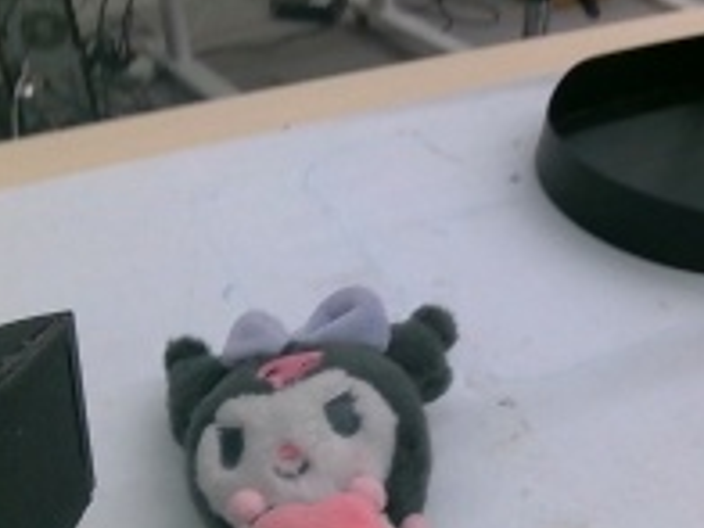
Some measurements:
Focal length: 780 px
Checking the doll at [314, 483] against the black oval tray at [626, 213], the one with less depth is the doll.
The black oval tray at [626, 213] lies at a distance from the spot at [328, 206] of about 128 millimeters.
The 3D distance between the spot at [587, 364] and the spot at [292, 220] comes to 141 millimeters.
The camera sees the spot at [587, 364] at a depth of 271 millimeters.
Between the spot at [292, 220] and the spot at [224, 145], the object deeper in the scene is the spot at [224, 145].
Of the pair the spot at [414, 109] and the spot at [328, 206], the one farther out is the spot at [414, 109].
